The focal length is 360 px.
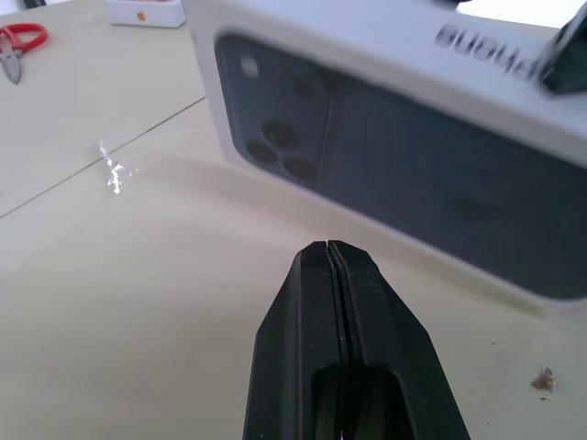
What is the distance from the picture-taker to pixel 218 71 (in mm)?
135

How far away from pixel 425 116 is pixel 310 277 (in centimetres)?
6.4

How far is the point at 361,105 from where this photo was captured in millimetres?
113

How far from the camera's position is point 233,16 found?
0.111m

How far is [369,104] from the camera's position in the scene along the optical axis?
111mm

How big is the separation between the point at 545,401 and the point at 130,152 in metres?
0.273

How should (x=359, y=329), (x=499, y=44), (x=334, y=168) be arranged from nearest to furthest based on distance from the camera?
(x=359, y=329) < (x=499, y=44) < (x=334, y=168)

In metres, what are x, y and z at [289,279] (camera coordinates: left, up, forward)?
(0.001, -0.013, 0.080)

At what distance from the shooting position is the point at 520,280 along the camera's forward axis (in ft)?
0.475

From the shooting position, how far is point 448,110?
0.101 metres

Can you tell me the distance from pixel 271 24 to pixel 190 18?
0.032 meters

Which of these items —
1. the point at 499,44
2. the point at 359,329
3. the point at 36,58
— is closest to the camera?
the point at 359,329

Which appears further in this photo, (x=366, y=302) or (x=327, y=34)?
(x=327, y=34)

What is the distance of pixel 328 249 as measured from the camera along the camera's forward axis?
0.088 m

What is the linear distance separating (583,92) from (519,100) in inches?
0.54

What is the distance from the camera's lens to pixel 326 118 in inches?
4.91

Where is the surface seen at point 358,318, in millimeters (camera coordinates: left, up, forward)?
(-11, -17, 64)

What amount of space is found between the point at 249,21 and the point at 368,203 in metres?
0.079

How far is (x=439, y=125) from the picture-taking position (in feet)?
0.346

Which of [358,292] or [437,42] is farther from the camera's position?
[437,42]

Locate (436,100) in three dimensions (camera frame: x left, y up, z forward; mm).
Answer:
(-40, 34, 101)

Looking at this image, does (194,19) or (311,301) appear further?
(194,19)

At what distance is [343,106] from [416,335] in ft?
0.257
